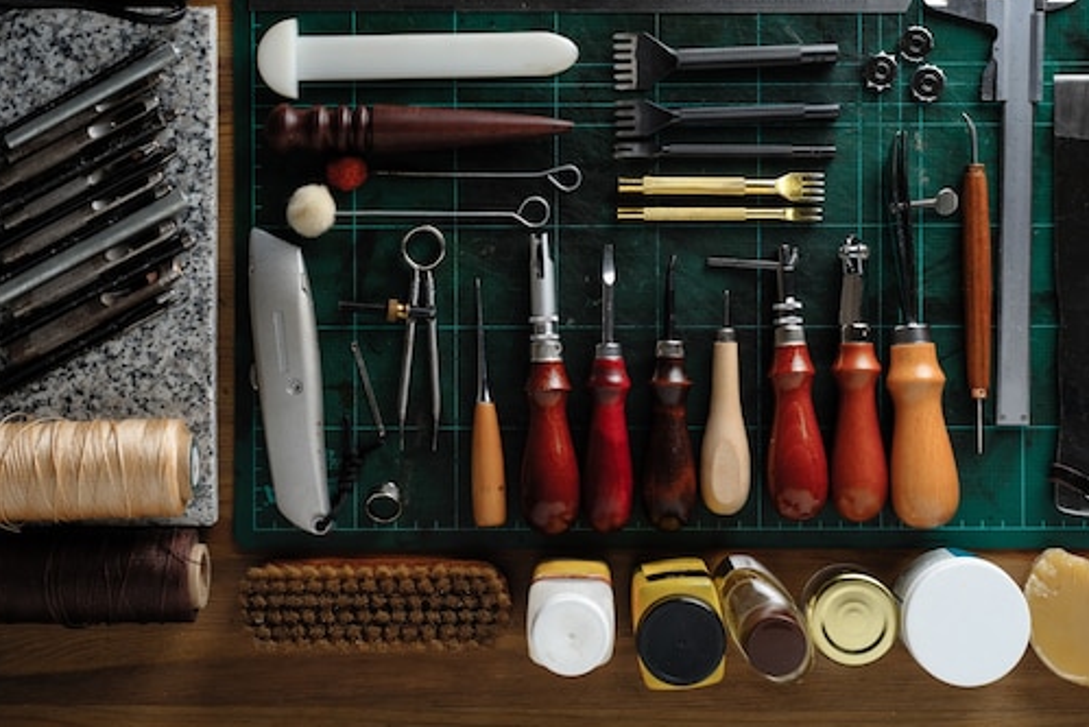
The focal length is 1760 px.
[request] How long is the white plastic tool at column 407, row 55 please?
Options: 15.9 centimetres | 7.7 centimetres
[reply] 15.9 centimetres
